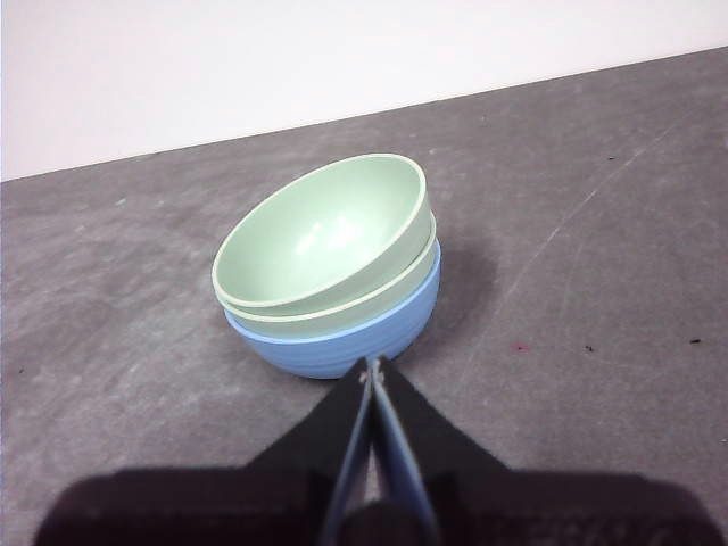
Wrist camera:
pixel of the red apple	not in view
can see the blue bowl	1
